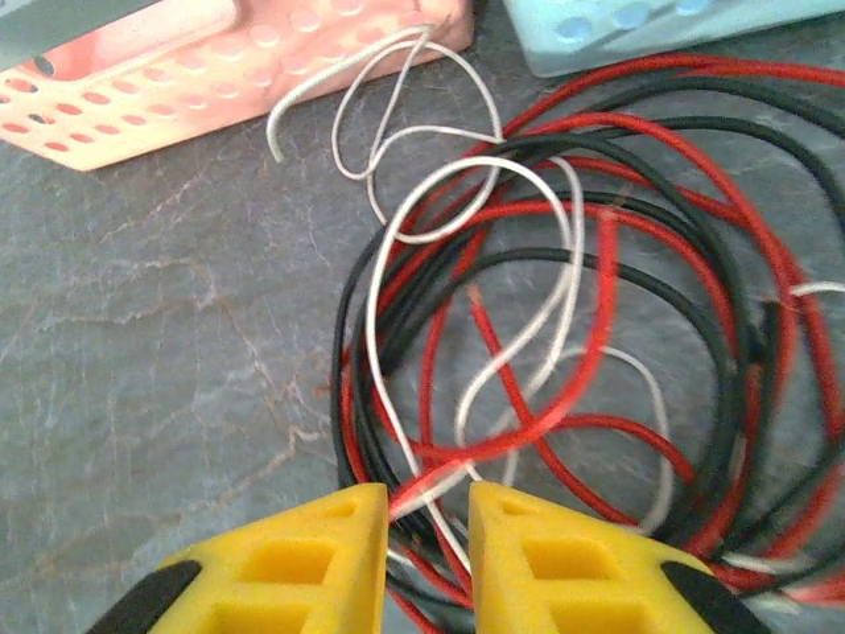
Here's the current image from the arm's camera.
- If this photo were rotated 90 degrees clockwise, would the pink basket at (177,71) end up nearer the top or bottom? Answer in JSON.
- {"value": "top"}
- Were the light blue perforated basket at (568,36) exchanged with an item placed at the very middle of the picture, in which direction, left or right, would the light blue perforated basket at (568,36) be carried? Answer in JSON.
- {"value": "left"}
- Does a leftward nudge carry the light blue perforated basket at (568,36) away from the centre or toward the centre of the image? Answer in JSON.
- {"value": "toward the centre"}
